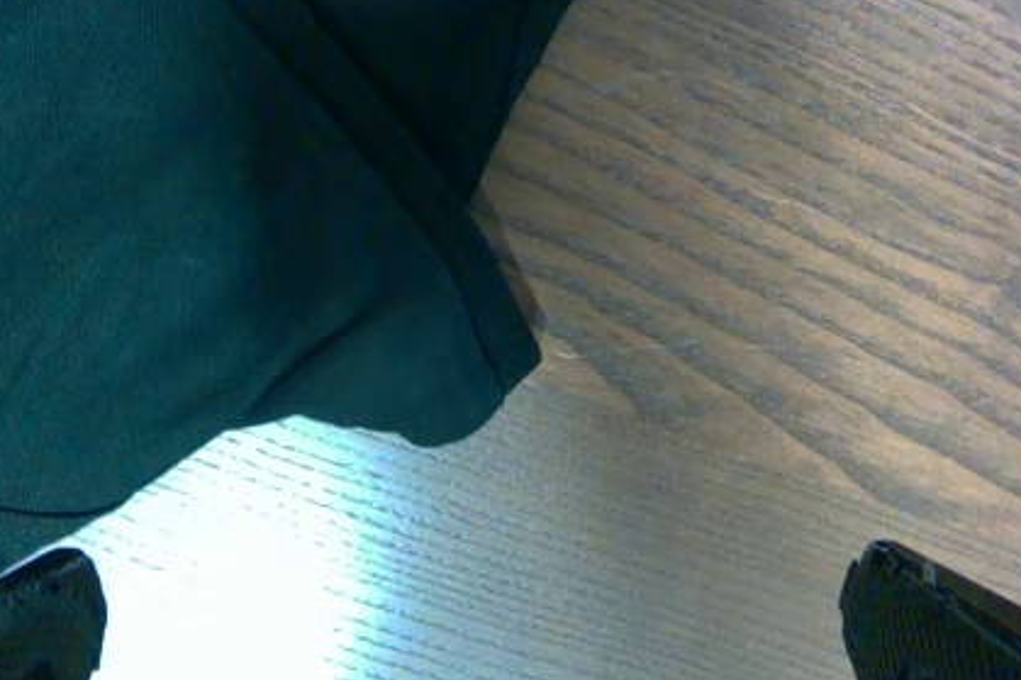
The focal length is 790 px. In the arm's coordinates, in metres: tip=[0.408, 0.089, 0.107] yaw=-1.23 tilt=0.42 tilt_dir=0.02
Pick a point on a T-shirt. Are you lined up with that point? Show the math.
T-shirt: at (105, 98)
Going straight down, the gripper lands at: (416, 419)
Gap right in the image ≈ -0.071 m
Gap up in the image ≈ 0.076 m
Image right, in the arm's axes = (cos(yaw), sin(yaw)) = (cos(-1.23), sin(-1.23)) = (0.334, -0.942)
Image up, in the arm's axes = (-sin(yaw), cos(yaw)) = (0.942, 0.334)
Move = gap right × image right + gap up × image up = -0.071 × (0.334, -0.942) + 0.076 × (0.942, 0.334) = (0.048, 0.092) m
New position = tip + move = (0.408, 0.089) + (0.048, 0.092) = (0.456, 0.181) m
Distance to move = √(0.048² + 0.092²) = 0.104 m
Lined up (within 0.02 m)? 0.104 ≥ 0.02, so no
